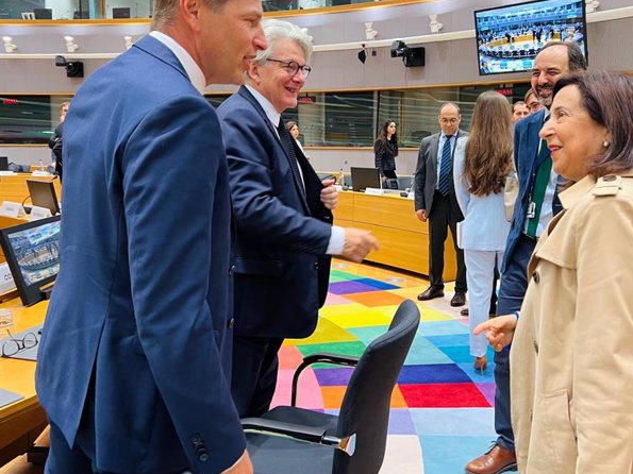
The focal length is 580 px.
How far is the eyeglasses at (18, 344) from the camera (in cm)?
212.5
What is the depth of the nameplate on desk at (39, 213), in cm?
441.8
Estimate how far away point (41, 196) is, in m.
5.188
